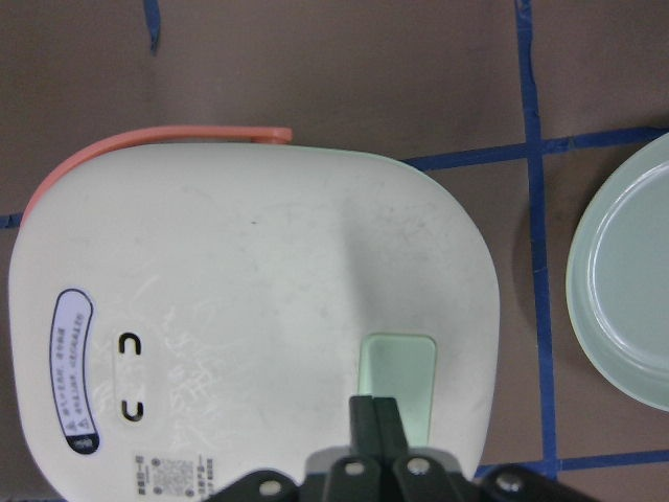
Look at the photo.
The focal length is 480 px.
Which one is farther, camera-wise: pixel (x=575, y=182) or pixel (x=39, y=248)? Pixel (x=575, y=182).
If I'm looking through this camera, how far away is pixel (x=520, y=161)? Round it. 33 cm.
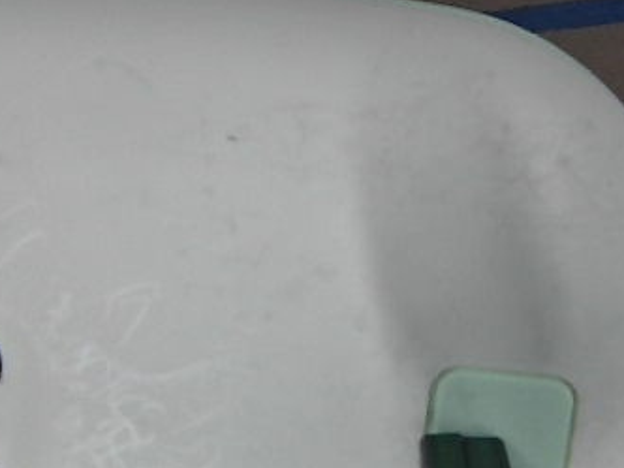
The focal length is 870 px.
If I'm looking through this camera, how far away is pixel (x=487, y=111)? Round it. 15 cm.
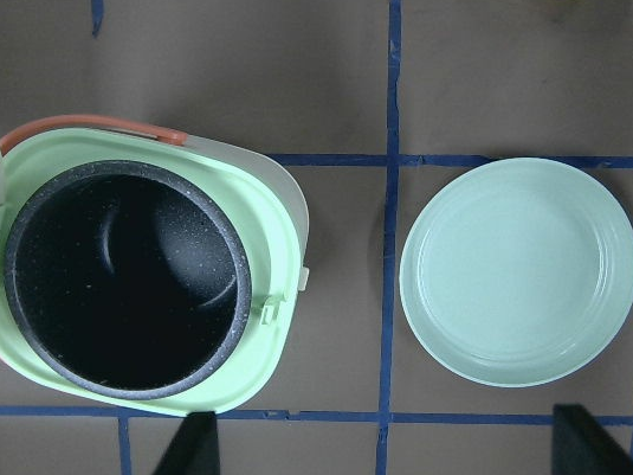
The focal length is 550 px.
If I'm looking through this camera, how far away is pixel (x=434, y=243)? Round it. 46 cm.
